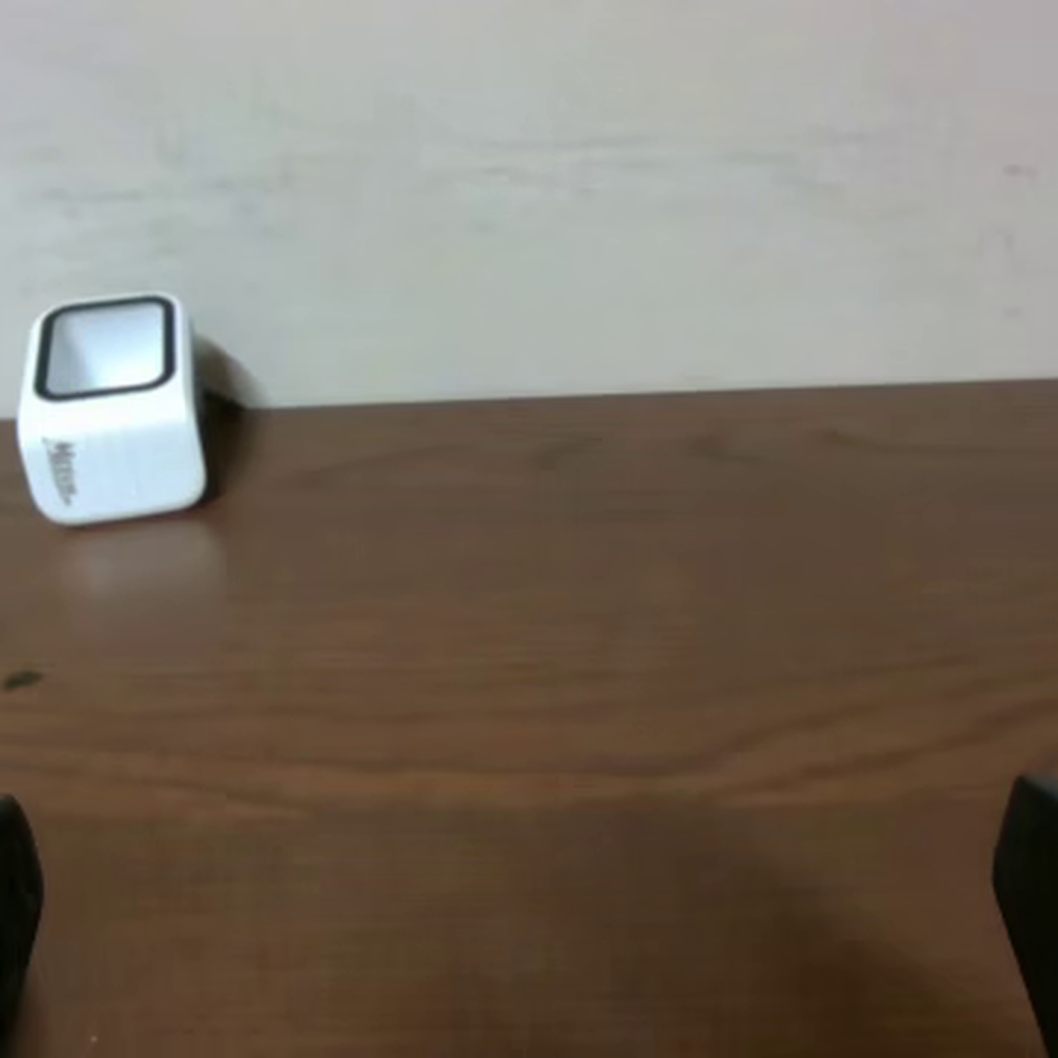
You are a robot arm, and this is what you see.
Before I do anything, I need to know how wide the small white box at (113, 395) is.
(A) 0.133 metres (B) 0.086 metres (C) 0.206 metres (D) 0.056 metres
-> B
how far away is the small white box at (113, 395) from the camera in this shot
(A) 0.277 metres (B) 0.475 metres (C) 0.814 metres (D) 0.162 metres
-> B
